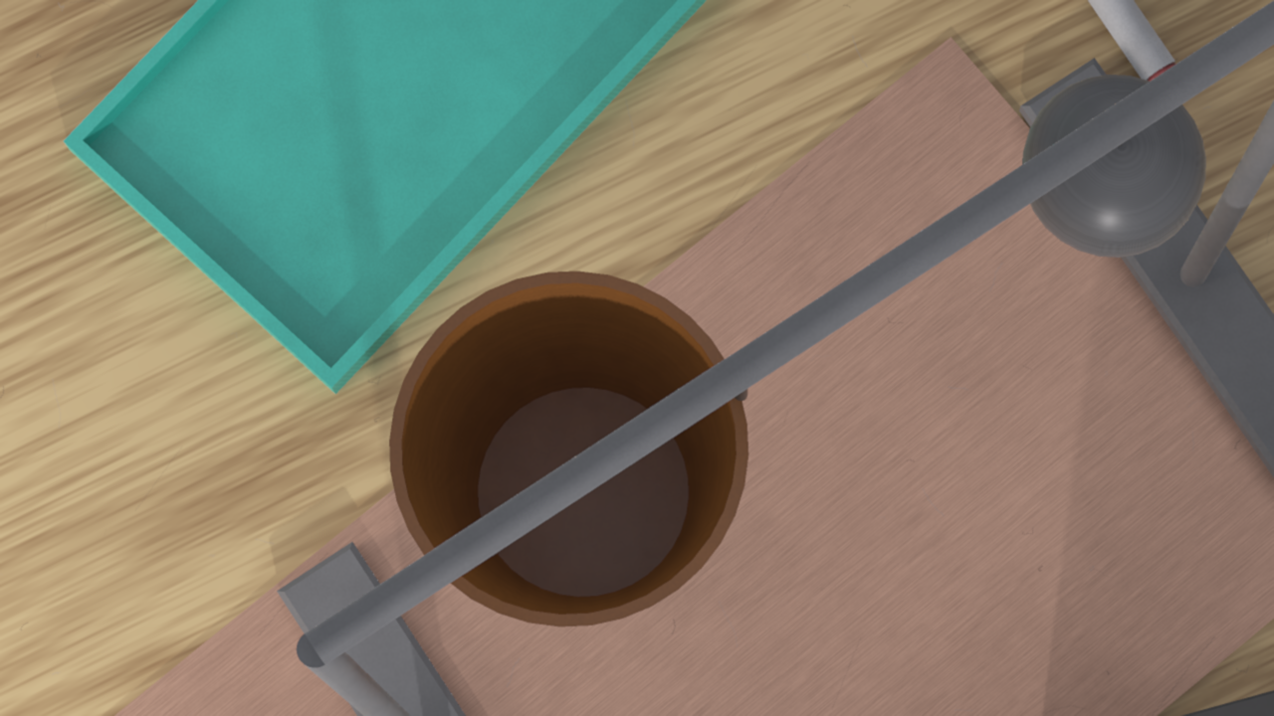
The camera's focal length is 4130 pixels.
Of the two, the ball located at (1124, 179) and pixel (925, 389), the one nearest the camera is the ball located at (1124, 179).
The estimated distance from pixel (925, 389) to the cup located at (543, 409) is 33 centimeters.
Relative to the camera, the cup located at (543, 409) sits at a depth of 108 centimeters.
